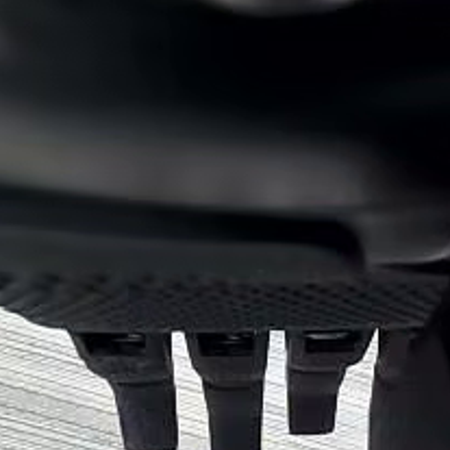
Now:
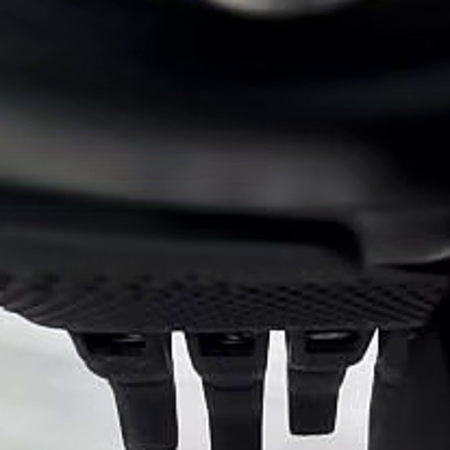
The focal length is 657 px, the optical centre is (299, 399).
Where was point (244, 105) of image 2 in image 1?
on the gripper
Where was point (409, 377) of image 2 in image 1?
on the gripper
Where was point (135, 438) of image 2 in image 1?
on the gripper
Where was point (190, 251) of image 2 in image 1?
on the gripper
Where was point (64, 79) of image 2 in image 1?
on the gripper
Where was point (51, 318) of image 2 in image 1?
on the gripper
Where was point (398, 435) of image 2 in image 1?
on the gripper
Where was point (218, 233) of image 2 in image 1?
on the gripper
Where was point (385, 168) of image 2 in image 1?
on the gripper
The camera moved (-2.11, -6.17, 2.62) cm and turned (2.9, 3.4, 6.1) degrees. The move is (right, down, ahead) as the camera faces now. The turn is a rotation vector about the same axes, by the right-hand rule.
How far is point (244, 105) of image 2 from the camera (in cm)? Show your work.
Match in image 1: it moves with the camera, so can't triangulate
Estimated depth ≈ 5.0 cm
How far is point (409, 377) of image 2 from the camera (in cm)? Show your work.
Match in image 1: it moves with the camera, so can't triangulate
Estimated depth ≈ 7.5 cm
